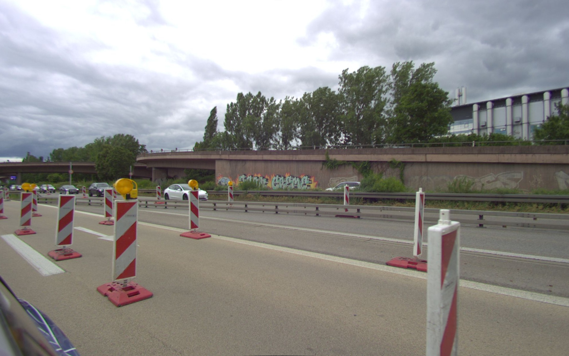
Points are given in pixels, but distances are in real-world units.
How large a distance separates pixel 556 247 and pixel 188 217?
842 centimetres

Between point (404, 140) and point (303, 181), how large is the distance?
45.0 feet

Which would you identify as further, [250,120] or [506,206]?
[250,120]

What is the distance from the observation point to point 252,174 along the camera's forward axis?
4050 cm

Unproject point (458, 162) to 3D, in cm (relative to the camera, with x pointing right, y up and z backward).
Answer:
(1445, 118, -2399)

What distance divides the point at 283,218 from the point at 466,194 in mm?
8422

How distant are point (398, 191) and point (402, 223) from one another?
19.6 ft

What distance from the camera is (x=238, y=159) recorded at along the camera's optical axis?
42001 millimetres

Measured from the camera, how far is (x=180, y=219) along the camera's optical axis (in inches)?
499

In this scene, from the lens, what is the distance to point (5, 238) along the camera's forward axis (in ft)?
27.8

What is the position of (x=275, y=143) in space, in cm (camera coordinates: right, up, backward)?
(-89, 677, -6101)

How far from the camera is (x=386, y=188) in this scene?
15.7 meters

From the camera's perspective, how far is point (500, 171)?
73.6 ft

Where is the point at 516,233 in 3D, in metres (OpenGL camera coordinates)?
(6.48, -1.52, -8.10)

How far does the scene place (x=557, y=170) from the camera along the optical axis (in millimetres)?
20386

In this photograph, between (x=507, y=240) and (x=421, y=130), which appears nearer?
(x=507, y=240)

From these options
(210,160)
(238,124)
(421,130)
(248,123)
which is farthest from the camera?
(238,124)

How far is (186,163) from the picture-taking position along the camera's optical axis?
184 ft

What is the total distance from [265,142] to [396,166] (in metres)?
38.7

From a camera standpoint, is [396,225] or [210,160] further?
[210,160]

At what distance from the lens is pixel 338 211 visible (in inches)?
567

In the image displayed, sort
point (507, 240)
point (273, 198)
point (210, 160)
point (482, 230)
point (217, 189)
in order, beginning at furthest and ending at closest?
point (210, 160), point (217, 189), point (273, 198), point (482, 230), point (507, 240)

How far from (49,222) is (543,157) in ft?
95.8
